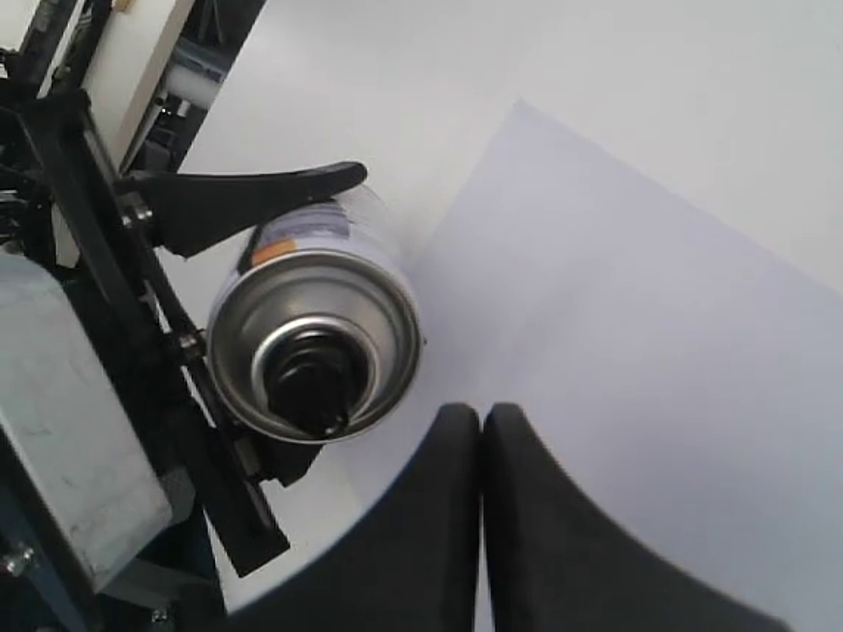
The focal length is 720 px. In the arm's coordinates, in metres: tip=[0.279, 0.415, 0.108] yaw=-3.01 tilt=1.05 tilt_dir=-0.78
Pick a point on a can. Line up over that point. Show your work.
Can: pixel (313, 330)
Where the gripper would land: (806, 547)
Gap right in the picture ~ -0.062 m
Gap up in the picture ~ 0.045 m
Picture right, in the arm's axes = (cos(yaw), sin(yaw)) = (cos(-3.01), sin(-3.01)) = (-0.991, -0.131)
Picture up, in the arm's axes = (-sin(yaw), cos(yaw)) = (0.131, -0.991)
Move = gap right * picture right + gap up * picture up = -0.062 * (-0.991, -0.131) + 0.045 * (0.131, -0.991) = (0.067, -0.036) m
New position = tip + move = (0.279, 0.415) + (0.067, -0.036) = (0.346, 0.379) m
Length of the move = sqrt(0.067**2 + (-0.036)**2) = 0.076 m
Already lined up (within 0.02 m)? 0.076 >= 0.02, so no
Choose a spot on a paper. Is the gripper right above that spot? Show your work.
Paper: pixel (744, 416)
Where the gripper would land: (806, 547)
Gap right in the picture ~ -0.013 m
Gap up in the picture ~ 0.039 m
Picture right, in the arm's axes = (cos(yaw), sin(yaw)) = (cos(-3.01), sin(-3.01)) = (-0.991, -0.131)
Picture up, in the arm's axes = (-sin(yaw), cos(yaw)) = (0.131, -0.991)
Move = gap right * picture right + gap up * picture up = -0.013 * (-0.991, -0.131) + 0.039 * (0.131, -0.991) = (0.018, -0.037) m
New position = tip + move = (0.279, 0.415) + (0.018, -0.037) = (0.297, 0.378) m
Length of the move = sqrt(0.018**2 + (-0.037)**2) = 0.041 m
Lined up (within 0.02 m)? 0.041 >= 0.02, so no
